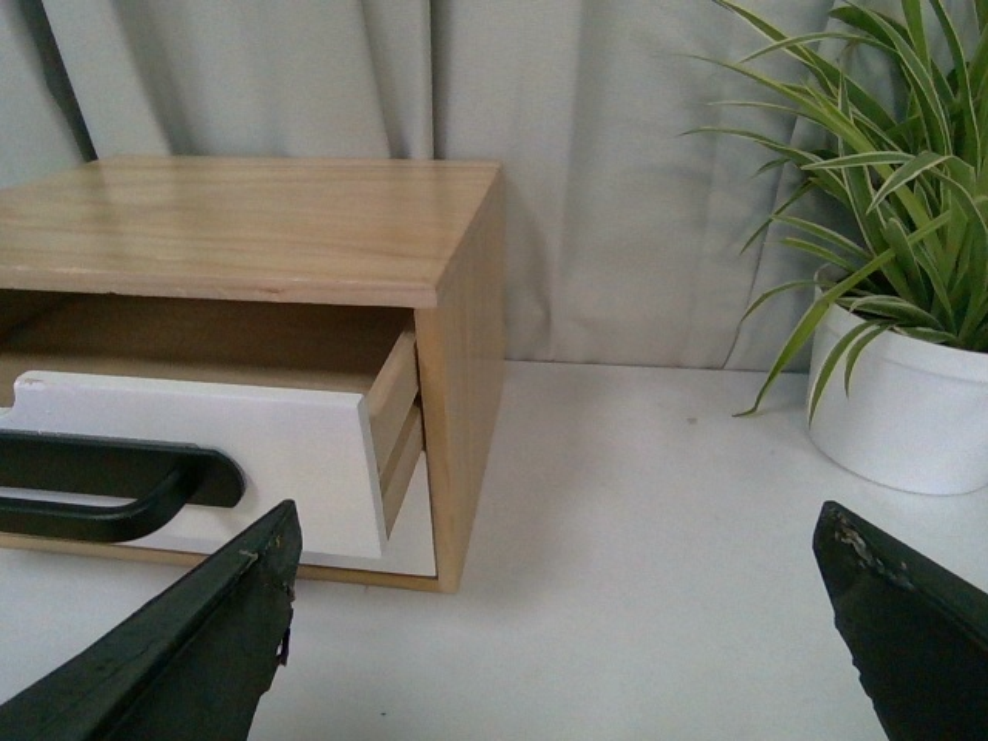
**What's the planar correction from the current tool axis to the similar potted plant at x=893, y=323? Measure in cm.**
To center the similar potted plant at x=893, y=323 on the tool axis, the gripper moves 26.2 centimeters to the right and 10.6 centimeters down.

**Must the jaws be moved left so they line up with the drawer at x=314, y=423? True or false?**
True.

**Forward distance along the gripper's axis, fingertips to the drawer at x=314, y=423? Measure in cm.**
10.9 centimeters.

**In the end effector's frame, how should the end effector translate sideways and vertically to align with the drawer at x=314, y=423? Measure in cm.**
To line the gripper up with the drawer at x=314, y=423 in its own frame, it should move 7.4 centimeters to the left and 5.7 centimeters down.

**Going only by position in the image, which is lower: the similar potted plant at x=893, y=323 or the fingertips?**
In the image, the fingertips appear lower than the similar potted plant at x=893, y=323.

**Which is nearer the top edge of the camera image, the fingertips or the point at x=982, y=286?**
The point at x=982, y=286 is nearer the top of the camera image than the fingertips.

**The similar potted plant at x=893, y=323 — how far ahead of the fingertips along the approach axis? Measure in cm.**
That'd be 30.3 centimeters.

